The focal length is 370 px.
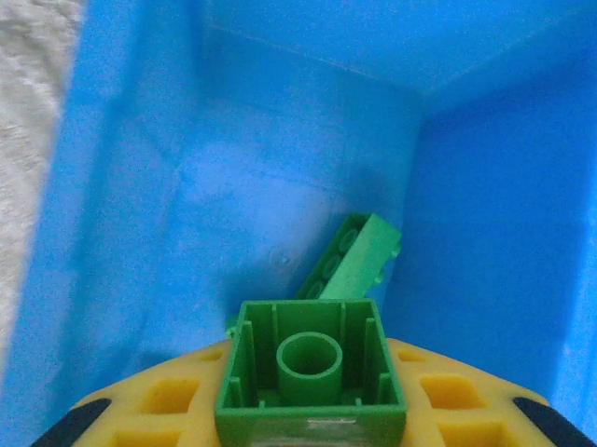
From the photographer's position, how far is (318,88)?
0.642 feet

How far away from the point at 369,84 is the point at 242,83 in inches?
2.75

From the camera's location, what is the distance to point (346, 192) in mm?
202

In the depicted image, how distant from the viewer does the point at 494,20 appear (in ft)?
0.452

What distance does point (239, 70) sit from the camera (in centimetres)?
18.6

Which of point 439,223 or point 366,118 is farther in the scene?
point 366,118

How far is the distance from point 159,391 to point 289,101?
15.8cm

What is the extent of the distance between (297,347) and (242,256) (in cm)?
11.2

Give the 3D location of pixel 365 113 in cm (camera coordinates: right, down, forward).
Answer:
(3.4, -6.1, 20.2)

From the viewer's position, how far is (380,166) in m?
0.205

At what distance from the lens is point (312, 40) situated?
179 millimetres

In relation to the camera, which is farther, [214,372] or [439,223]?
[439,223]

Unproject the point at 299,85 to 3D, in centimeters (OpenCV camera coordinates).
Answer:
(-0.2, -7.4, 19.4)

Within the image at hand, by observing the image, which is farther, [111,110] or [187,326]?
[187,326]

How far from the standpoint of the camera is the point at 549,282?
0.372 feet

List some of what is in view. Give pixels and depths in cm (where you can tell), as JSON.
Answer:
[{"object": "green brick", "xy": [311, 368]}, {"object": "softer blue bin", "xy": [233, 140], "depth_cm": 18.7}]

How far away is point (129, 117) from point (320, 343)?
76 millimetres

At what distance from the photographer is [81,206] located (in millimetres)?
80
